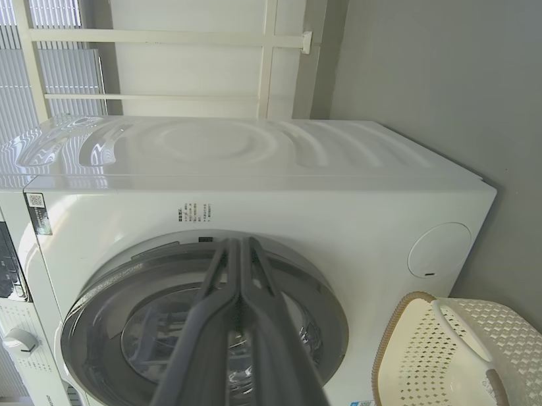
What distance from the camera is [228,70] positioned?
1.08 meters

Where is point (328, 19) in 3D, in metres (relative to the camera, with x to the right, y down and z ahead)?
(0.170, -0.554, 0.991)

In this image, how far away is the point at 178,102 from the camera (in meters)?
1.09

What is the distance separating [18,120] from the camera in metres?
1.06

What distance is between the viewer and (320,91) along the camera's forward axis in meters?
1.06

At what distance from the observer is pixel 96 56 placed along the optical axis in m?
0.97

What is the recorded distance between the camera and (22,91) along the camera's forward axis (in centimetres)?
102.0

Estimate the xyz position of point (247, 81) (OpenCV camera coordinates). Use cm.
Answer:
(-8.1, -42.0, 111.4)

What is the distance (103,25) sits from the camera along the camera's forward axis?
37.19 inches

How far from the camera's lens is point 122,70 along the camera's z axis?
1014 millimetres

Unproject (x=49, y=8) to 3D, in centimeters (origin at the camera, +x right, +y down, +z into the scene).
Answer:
(-67.6, -60.0, 89.2)

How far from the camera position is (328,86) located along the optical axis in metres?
1.06
